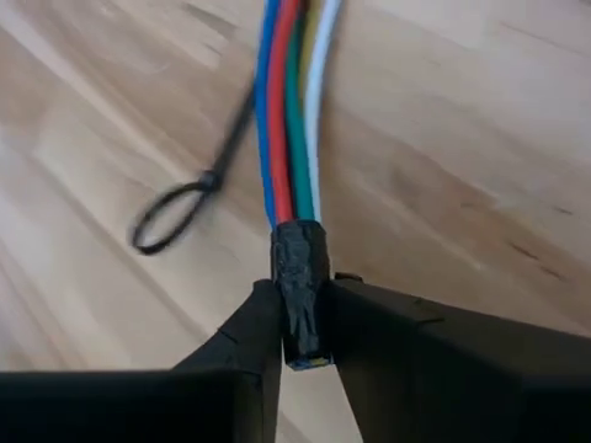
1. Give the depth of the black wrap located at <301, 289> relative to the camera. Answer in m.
0.099
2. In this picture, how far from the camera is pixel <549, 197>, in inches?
4.2
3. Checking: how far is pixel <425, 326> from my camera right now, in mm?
63
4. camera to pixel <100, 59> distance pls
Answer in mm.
172
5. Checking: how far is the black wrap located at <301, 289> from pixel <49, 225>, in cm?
16.4
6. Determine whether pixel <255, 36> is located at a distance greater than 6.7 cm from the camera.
yes
